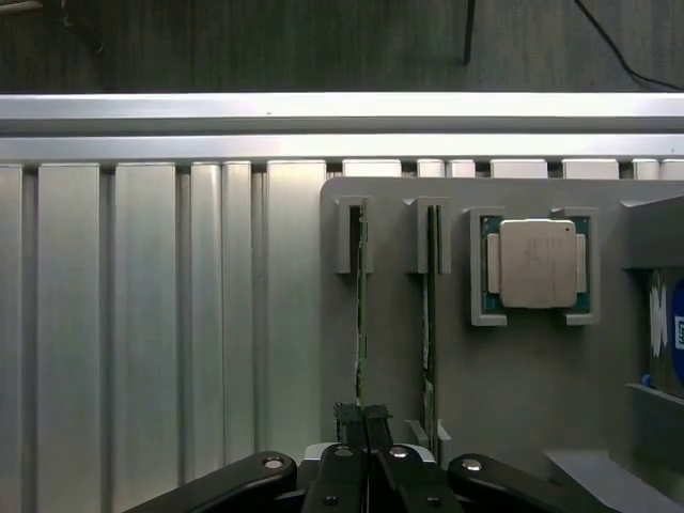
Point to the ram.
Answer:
(360, 322)

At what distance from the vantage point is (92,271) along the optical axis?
21.7 centimetres

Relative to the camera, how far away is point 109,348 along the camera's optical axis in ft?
0.712

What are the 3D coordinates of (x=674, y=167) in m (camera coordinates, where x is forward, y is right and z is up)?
(0.229, 0.184, 0.052)

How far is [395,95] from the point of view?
0.744ft

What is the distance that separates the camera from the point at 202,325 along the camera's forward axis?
0.716 feet

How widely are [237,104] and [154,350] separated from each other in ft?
0.447

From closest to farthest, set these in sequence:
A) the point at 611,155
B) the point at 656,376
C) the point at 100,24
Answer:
1. the point at 656,376
2. the point at 611,155
3. the point at 100,24

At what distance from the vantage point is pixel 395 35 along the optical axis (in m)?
1.086

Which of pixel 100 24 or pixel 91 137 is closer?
pixel 91 137

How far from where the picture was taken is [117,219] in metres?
0.219

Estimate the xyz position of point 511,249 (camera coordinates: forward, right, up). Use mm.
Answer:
(203, 82, 6)

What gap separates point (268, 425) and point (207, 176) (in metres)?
0.134

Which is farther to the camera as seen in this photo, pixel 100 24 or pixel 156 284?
pixel 100 24

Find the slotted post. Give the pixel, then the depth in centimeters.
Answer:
[352,238], 19.6 centimeters

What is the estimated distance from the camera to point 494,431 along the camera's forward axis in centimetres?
21.2

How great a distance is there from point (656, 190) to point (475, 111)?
0.347 ft

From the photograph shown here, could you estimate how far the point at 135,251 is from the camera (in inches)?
8.60

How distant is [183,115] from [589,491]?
264 mm
